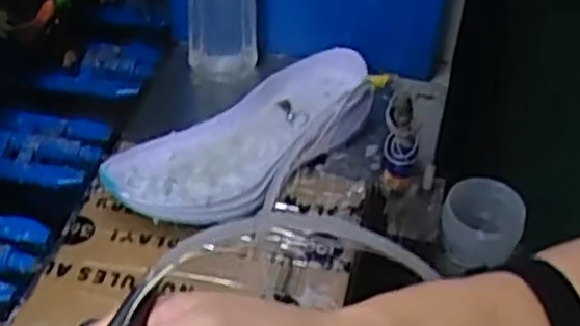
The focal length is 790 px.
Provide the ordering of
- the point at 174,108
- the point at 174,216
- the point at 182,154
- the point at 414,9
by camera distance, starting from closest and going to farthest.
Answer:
the point at 174,216 → the point at 182,154 → the point at 174,108 → the point at 414,9

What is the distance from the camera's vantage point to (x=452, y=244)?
0.79 m

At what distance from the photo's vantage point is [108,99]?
88.3cm

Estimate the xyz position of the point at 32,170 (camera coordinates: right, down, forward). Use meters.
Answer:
(-0.256, 0.008, 0.774)

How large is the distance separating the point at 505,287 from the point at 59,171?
52.3 cm

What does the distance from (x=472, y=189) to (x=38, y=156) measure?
431 millimetres

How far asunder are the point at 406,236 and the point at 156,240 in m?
0.25

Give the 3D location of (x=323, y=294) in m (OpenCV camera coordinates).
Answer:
(0.026, 0.101, 0.616)

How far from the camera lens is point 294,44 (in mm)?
1111

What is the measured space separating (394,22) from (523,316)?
0.72 meters

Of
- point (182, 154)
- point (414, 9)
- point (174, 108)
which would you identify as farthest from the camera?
point (414, 9)

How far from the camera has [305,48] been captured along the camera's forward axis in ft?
3.66

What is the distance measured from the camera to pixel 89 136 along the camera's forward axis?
81.0cm

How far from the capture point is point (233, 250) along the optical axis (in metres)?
0.64

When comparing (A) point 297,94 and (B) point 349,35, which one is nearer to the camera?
(A) point 297,94

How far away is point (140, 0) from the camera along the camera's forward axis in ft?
3.24

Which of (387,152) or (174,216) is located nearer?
(174,216)

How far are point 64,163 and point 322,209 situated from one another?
273 millimetres

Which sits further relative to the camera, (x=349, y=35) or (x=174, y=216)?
(x=349, y=35)

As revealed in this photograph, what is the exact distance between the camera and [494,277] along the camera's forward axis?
0.37m

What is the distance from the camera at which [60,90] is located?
0.90 m

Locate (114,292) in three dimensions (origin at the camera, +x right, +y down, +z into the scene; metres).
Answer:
(-0.136, 0.100, 0.610)

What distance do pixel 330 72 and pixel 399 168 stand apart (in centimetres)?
13.1
